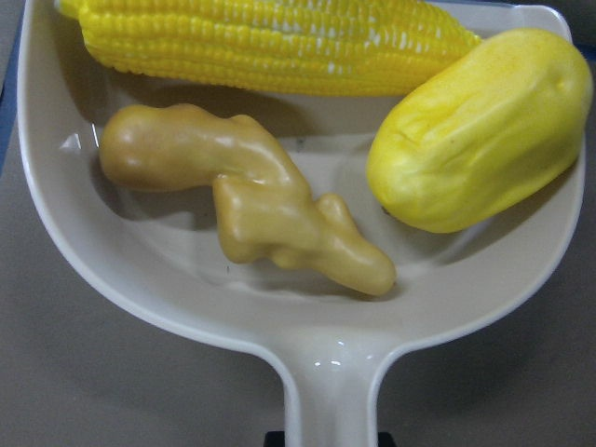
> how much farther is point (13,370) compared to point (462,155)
approximately 39 mm
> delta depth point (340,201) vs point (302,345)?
approximately 35 mm
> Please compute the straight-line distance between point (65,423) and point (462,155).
approximately 208 mm
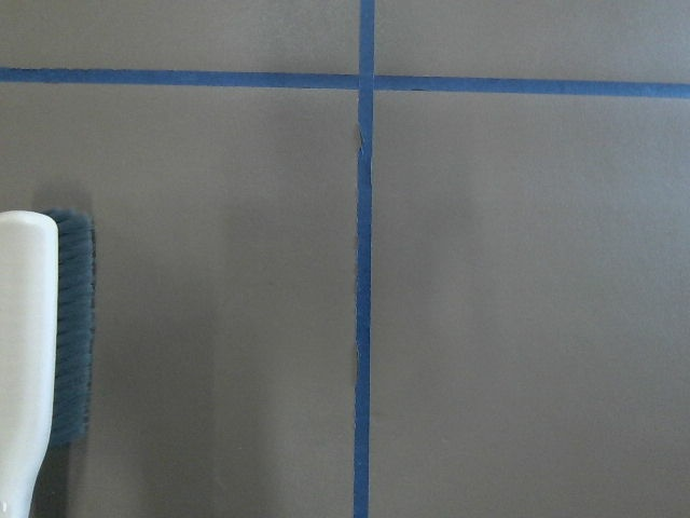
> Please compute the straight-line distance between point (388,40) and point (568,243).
approximately 188 mm
